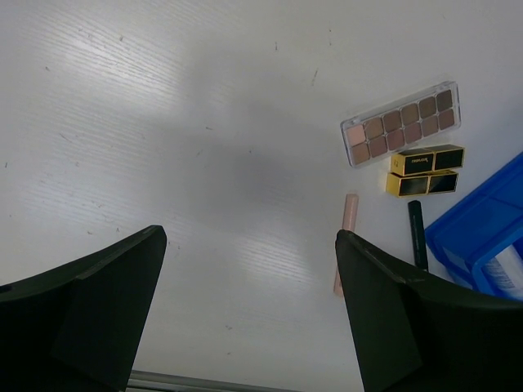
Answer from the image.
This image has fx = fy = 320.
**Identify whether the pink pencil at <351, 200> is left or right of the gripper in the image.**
Right

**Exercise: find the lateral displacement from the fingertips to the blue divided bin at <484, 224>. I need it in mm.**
Right by 250 millimeters

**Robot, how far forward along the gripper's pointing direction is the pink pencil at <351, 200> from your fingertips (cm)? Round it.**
About 15 centimeters

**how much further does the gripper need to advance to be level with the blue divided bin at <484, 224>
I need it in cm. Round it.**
About 12 centimeters

